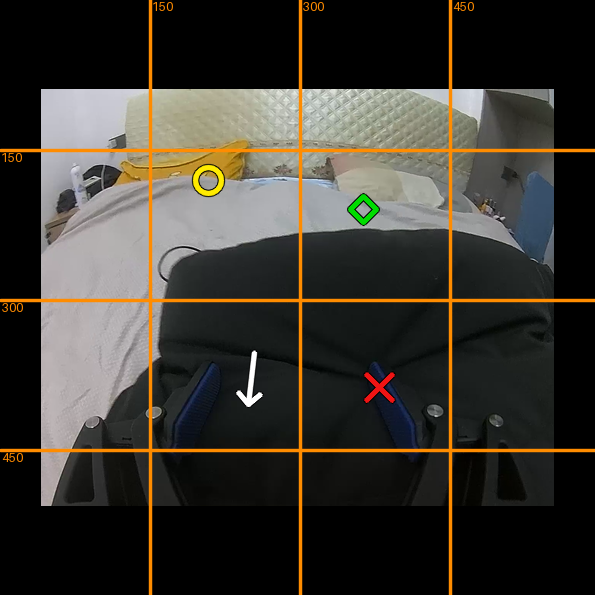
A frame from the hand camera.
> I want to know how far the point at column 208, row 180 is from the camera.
62cm
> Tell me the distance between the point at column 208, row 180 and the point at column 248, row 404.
71cm
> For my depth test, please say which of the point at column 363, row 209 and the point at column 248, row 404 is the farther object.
the point at column 363, row 209
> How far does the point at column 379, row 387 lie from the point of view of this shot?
10cm
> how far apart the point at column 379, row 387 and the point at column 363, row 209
54cm
